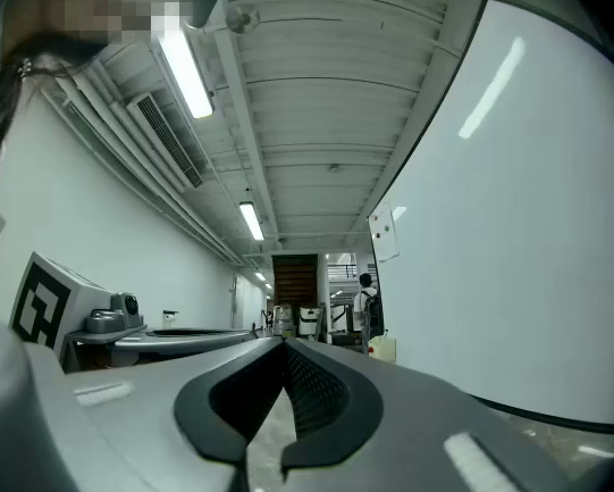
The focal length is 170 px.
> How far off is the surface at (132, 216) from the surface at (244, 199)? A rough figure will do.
154 cm
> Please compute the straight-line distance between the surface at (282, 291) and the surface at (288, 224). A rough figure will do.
227 cm
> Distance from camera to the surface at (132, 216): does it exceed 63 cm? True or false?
true
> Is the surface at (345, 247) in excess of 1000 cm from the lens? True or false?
false
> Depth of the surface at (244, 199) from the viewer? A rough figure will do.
245 cm
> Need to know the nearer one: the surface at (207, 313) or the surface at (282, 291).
the surface at (207, 313)
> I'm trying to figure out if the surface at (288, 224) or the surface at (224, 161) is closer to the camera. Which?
the surface at (224, 161)
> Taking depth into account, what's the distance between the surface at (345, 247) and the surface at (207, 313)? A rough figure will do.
333 cm
